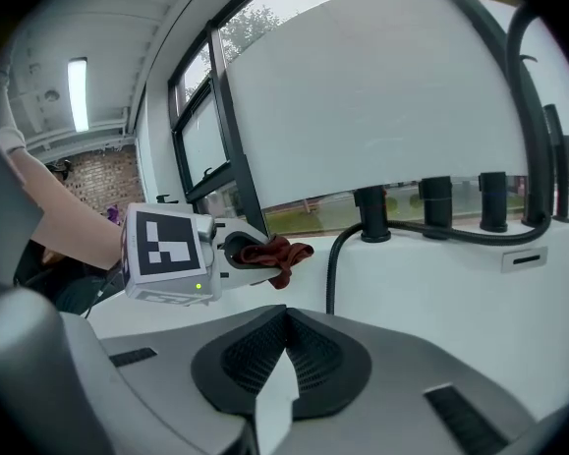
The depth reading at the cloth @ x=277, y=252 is 21.2 centimeters.
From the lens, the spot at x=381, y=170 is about 56.1 centimeters away.
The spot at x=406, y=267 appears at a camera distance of 16.3 centimeters.
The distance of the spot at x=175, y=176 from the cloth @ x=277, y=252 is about 175.6 centimeters.
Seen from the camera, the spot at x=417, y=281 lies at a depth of 15.4 centimeters.
